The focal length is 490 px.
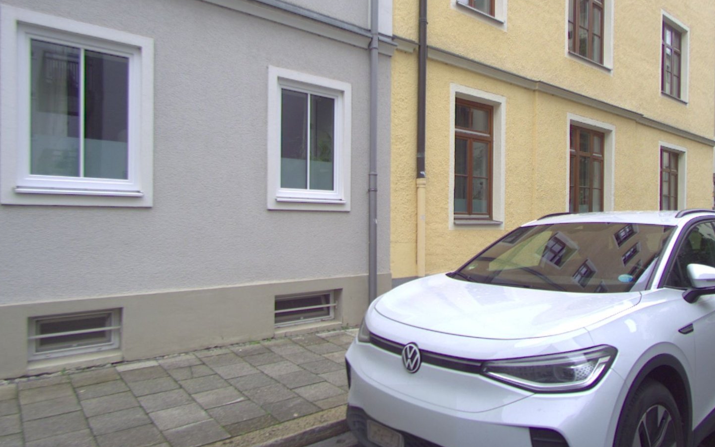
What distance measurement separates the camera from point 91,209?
15.5ft

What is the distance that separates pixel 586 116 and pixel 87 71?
878 centimetres

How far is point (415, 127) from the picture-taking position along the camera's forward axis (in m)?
7.09

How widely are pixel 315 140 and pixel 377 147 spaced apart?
3.20 feet

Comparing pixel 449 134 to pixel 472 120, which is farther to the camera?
pixel 472 120

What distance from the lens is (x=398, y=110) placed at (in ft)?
22.6

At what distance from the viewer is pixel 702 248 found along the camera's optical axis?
3427mm

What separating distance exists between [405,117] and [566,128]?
4.10m

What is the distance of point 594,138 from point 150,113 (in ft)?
29.2

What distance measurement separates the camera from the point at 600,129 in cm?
1037

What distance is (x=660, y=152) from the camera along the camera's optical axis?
39.5 feet

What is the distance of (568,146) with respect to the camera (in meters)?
9.36

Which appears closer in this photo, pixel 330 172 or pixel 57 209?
pixel 57 209

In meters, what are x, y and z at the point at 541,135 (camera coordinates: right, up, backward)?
(3.40, 1.55, -8.80)

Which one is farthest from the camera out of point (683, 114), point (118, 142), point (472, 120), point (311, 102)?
point (683, 114)

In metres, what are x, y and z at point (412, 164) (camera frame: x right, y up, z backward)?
(0.81, 0.82, -7.08)

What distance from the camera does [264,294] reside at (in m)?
5.67

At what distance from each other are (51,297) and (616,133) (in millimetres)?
10643

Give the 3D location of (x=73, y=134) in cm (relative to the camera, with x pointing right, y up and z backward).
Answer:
(-276, 84, -502)

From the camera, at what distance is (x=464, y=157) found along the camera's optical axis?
28.0 ft

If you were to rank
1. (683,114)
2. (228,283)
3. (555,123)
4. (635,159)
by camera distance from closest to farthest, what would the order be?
(228,283) < (555,123) < (635,159) < (683,114)

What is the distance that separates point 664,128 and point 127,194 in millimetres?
12650

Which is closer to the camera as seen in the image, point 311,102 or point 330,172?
point 311,102
